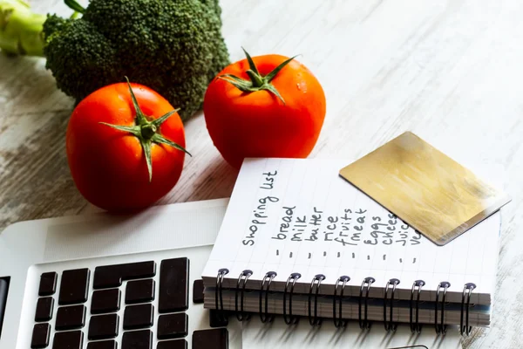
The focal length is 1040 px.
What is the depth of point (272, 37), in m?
0.82
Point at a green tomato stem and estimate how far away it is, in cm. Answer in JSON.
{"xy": [146, 131], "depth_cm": 65.2}
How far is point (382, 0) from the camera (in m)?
0.83
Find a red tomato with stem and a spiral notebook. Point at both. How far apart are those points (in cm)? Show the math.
Red tomato with stem: pixel (125, 147), depth ≈ 64.9 cm
Spiral notebook: pixel (341, 256), depth ≈ 60.9 cm
Gap across the image ≈ 14.7 cm
Depth gap = 64.9 - 60.9 = 4.0 cm
Straight-line distance = √(gap across the image² + depth gap²) = √(14.7² + 4.0²) = 15.2 cm
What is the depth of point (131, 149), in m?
0.65
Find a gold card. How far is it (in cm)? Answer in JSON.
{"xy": [425, 188], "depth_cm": 64.2}
